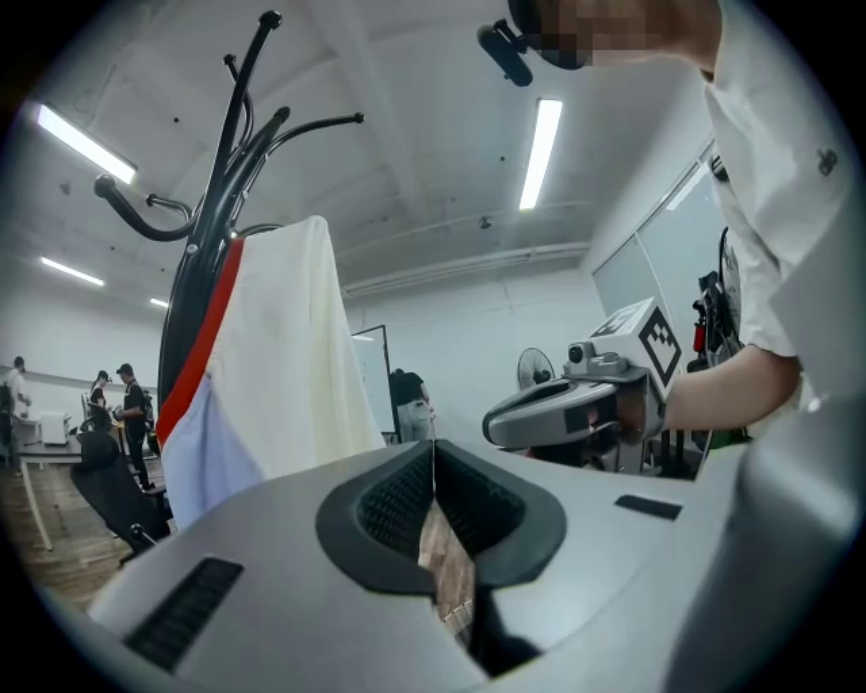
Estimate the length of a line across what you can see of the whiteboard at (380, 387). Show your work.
Physical size ≈ 88.9 cm
Endpoints: (367, 331), (391, 432)
Apparent size = √((391 − 367)² + (432 − 331)²) = 104 px
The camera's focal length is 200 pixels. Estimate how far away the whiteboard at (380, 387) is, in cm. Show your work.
Depth = focal length × physical size / apparent size = 200 × 88.9 / 104 = 171.0 cm
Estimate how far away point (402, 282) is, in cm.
311.2
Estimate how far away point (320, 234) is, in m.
0.17
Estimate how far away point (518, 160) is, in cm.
208.6
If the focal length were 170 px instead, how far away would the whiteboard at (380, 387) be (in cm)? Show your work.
Depth = focal length × physical size / apparent size = 170 × 88.9 / 104 = 145.3 cm
